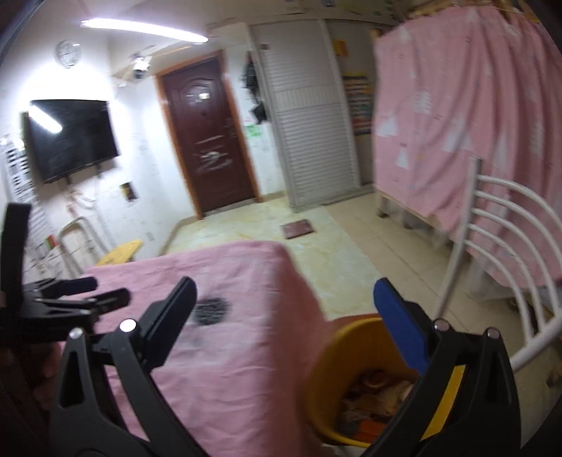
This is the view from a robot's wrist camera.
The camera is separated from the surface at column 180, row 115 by 7.2 feet.
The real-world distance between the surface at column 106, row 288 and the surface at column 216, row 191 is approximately 8.0 feet.
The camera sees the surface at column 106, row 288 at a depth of 1.1 feet.
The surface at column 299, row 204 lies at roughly 7.3 feet from the camera.
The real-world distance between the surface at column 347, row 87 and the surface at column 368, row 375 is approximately 7.5 feet.
